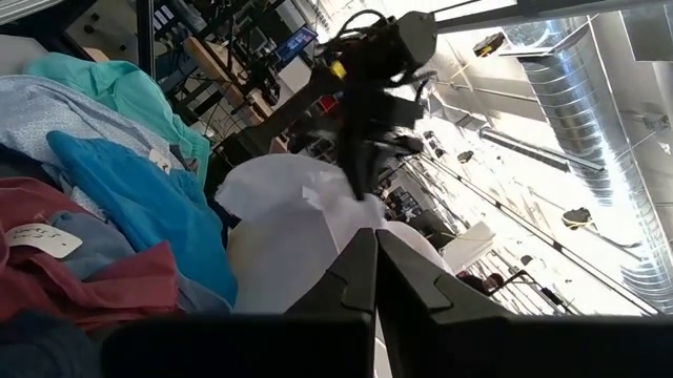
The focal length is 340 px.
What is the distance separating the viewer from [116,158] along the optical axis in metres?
0.368

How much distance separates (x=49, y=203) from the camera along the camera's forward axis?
278 millimetres

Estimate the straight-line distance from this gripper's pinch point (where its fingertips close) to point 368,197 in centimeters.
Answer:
29.8

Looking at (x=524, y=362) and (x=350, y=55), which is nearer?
(x=524, y=362)

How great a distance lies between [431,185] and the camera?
5.292 meters

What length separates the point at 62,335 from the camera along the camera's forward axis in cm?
18.8

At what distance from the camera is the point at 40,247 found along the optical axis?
23.5 centimetres

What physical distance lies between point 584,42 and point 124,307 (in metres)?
3.342

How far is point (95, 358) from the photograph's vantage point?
0.628ft

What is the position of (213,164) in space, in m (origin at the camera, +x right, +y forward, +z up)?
(-0.248, 0.691, 0.050)

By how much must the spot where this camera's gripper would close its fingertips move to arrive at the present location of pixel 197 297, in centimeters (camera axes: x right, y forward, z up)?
(-14.3, 21.3, -8.6)

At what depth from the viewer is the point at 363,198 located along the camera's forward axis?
40.4 cm

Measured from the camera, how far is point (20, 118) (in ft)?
1.195

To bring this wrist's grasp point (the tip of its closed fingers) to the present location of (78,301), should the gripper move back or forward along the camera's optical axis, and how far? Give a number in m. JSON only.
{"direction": "forward", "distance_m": 0.110}

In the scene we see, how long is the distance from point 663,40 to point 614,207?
2142mm

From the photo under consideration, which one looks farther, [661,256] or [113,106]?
[661,256]

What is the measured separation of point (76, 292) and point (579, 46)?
3332mm

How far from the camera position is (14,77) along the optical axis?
1.364 feet

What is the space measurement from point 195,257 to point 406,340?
0.363m

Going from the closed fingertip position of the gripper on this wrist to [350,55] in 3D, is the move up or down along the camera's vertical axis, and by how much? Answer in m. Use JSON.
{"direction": "up", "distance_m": 0.195}

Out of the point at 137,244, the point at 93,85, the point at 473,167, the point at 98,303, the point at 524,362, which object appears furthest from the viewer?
the point at 473,167

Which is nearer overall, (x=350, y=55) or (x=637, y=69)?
(x=350, y=55)

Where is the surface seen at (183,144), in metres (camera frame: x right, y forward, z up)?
(-0.266, 0.590, 0.078)

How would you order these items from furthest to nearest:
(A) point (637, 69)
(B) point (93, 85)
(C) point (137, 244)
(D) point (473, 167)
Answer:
(D) point (473, 167) → (A) point (637, 69) → (B) point (93, 85) → (C) point (137, 244)

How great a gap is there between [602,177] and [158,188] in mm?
3921

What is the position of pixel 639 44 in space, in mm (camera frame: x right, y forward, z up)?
(1665, 1833, 788)
